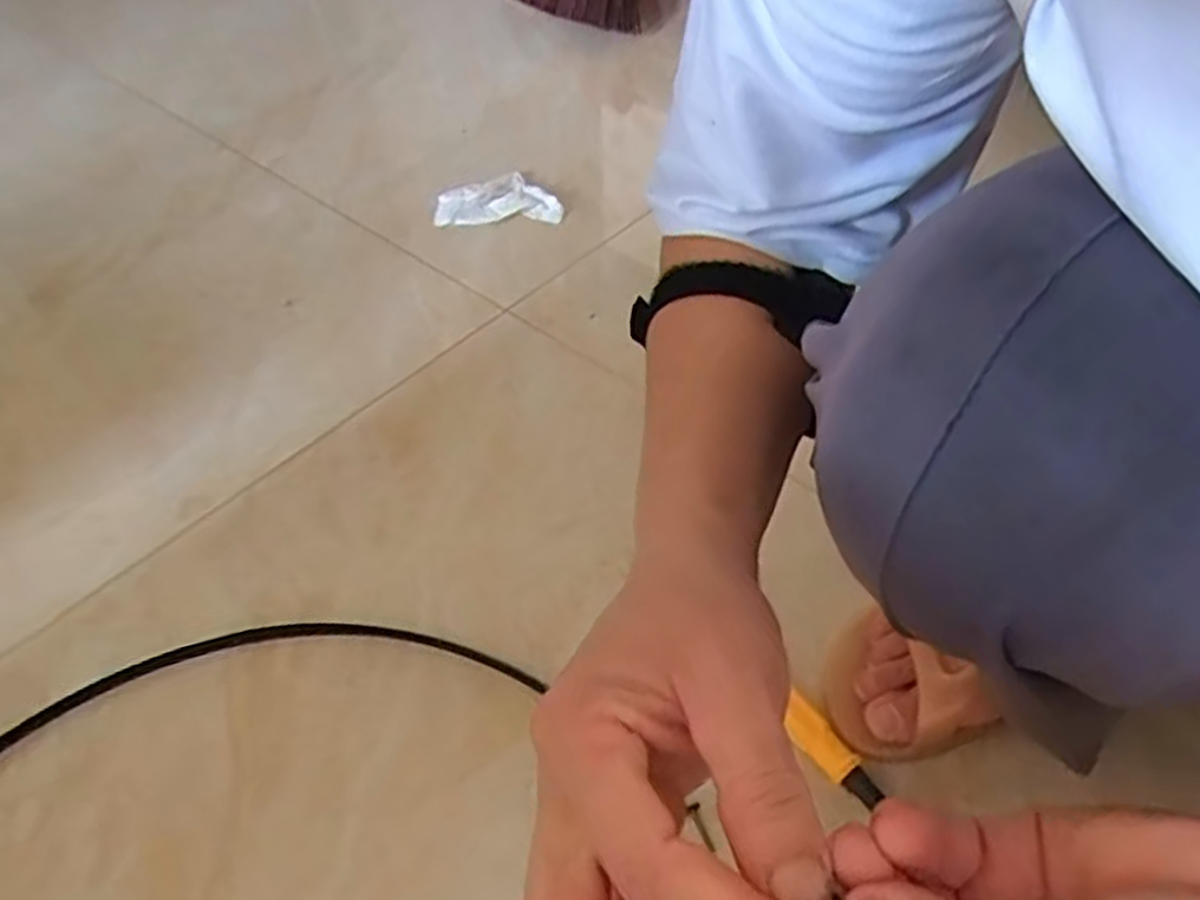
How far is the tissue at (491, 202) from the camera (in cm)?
84.2
